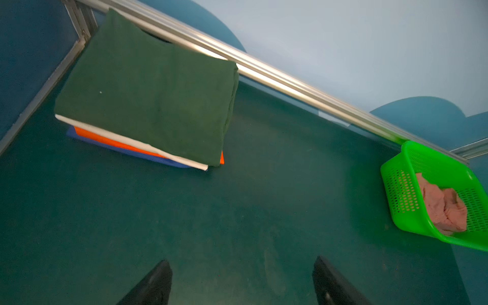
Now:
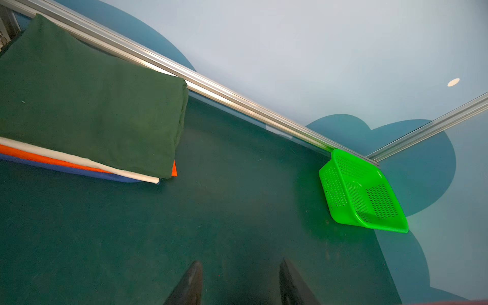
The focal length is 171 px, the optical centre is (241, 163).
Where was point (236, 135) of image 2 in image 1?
[284, 122]
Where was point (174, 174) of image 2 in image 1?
[222, 162]
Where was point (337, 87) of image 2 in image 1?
[425, 60]
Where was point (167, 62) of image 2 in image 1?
[219, 45]
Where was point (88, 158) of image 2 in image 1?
[148, 144]
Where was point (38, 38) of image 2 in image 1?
[110, 31]
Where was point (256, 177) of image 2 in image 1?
[304, 169]
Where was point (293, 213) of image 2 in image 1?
[345, 212]
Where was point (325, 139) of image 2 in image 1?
[395, 128]
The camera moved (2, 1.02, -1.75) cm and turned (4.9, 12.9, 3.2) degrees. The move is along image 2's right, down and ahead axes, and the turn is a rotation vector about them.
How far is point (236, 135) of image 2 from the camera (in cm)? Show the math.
In image 1: (284, 122)
Lens distortion: small
With the camera's turn undone = (284, 122) rotated by (-4.9, -12.9, -3.2) degrees = (242, 137)
Disparity in x = 242 - 236 = 6 px, too small to triangulate
Depth by eye ≈ 51.3 cm
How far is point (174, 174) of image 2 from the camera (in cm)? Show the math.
In image 1: (222, 162)
Lens distortion: small
With the camera's turn undone = (222, 162) rotated by (-4.9, -12.9, -3.2) degrees = (182, 179)
Disparity in x = 182 - 174 = 8 px, too small to triangulate
Depth by eye ≈ 35.4 cm
